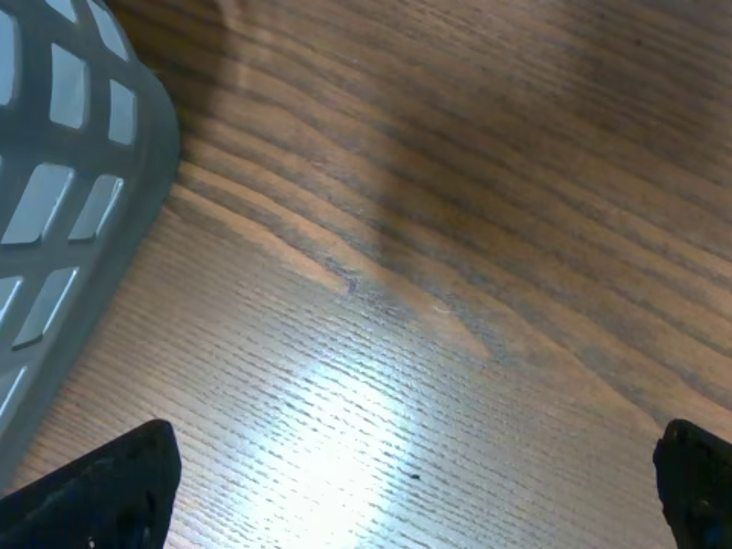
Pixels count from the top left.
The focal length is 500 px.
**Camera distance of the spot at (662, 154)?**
About 17.2 centimetres.

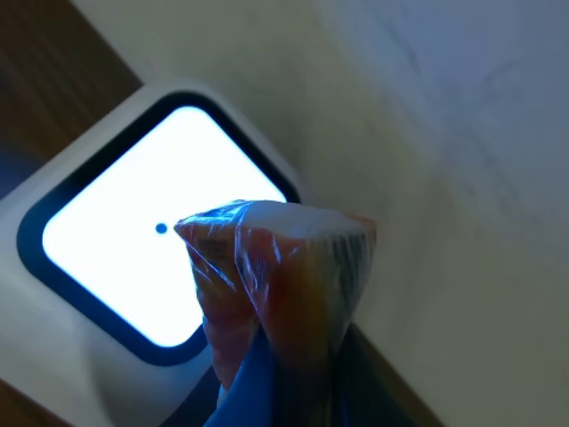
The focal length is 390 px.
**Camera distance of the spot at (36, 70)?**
About 20.3 centimetres.

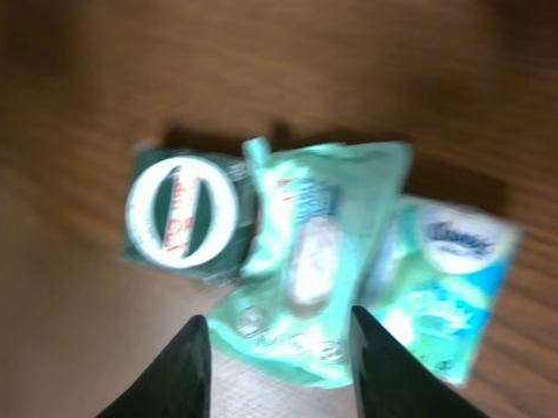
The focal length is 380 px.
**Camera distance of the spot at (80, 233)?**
About 22.9 centimetres.

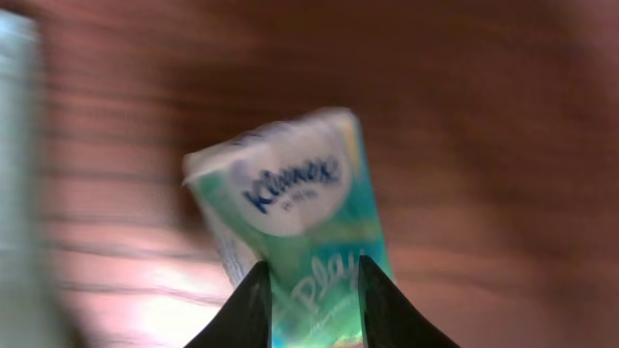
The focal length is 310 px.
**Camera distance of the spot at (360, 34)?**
About 11.7 centimetres.

